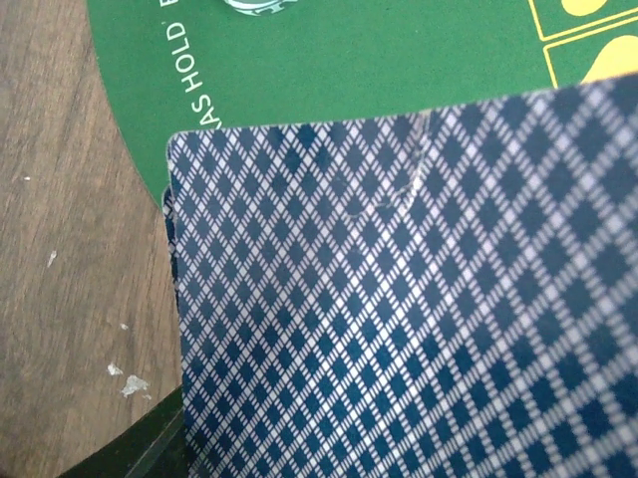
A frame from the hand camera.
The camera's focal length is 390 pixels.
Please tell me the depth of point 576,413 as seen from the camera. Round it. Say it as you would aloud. Four centimetres.
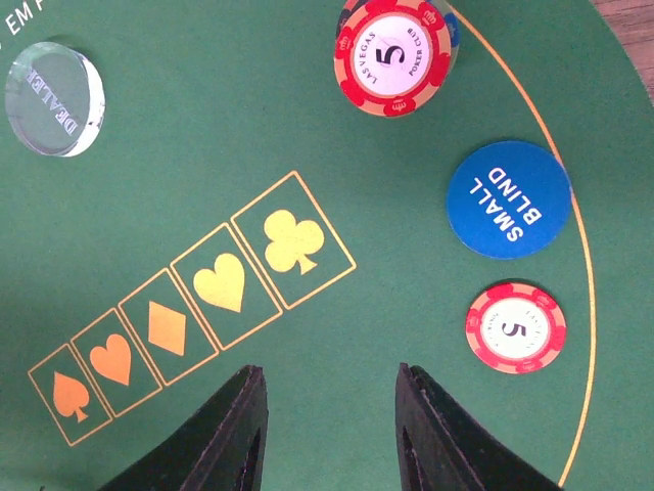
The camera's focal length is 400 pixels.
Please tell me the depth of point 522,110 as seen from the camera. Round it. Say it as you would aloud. Sixteen centimetres.
